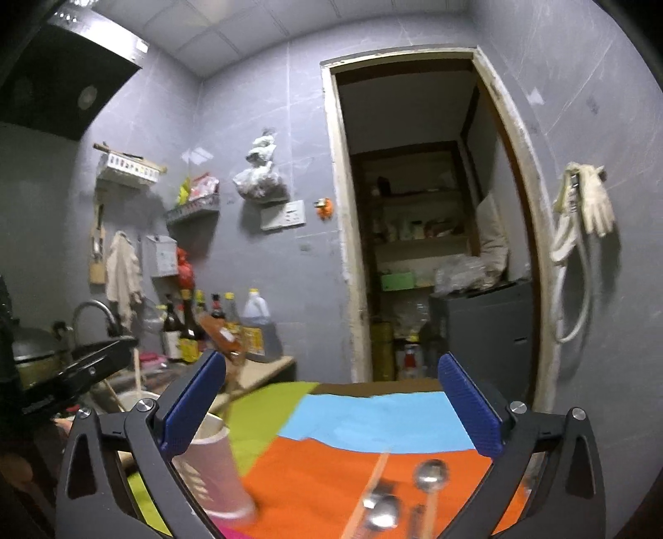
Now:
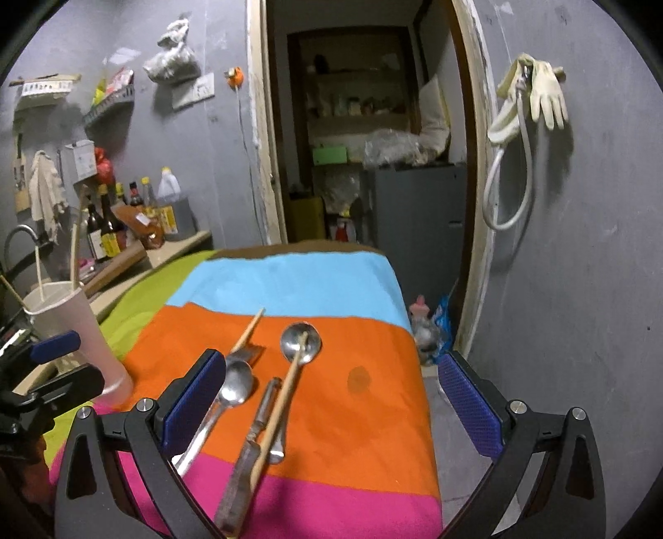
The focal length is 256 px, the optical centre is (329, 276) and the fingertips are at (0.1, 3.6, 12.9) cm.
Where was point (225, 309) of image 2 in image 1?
[347, 445]
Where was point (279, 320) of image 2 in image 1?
[408, 457]
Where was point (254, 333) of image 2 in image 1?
[386, 470]
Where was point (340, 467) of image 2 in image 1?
out of view
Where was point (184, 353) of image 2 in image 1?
[315, 486]
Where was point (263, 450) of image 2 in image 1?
out of view
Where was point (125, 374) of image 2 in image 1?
[252, 502]
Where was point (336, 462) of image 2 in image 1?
out of view
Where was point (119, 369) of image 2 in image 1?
[247, 497]
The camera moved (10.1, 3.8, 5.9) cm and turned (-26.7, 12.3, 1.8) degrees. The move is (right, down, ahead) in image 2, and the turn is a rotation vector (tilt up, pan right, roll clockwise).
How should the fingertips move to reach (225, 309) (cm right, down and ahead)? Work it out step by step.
In image 1: (347, 445)
Lens distortion: too large to triangulate
Estimated depth ≈ 33.7 cm
Right of the camera ≈ -14.6 cm
Down from the camera ≈ 4.5 cm
From the fingertips = (right, down, depth) - fingertips = (-14.6, 4.5, 33.7) - (0.1, 3.6, 12.9) = (-14.7, 0.9, 20.8) cm
Is that point where the fingertips would close? no
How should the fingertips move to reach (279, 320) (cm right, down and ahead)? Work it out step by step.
In image 1: (408, 457)
Lens distortion: too large to triangulate
Estimated depth ≈ 30.8 cm
Right of the camera = (x - centre x) * depth / focal length = (279 - 329) * 30.8 / 256 = -6.0 cm
Down from the camera = (y - centre y) * depth / focal length = (320 - 276) * 30.8 / 256 = 5.3 cm
From the fingertips = (right, down, depth) - fingertips = (-6.0, 5.3, 30.8) - (0.1, 3.6, 12.9) = (-6.1, 1.7, 17.9) cm
Is that point where the fingertips would close? no
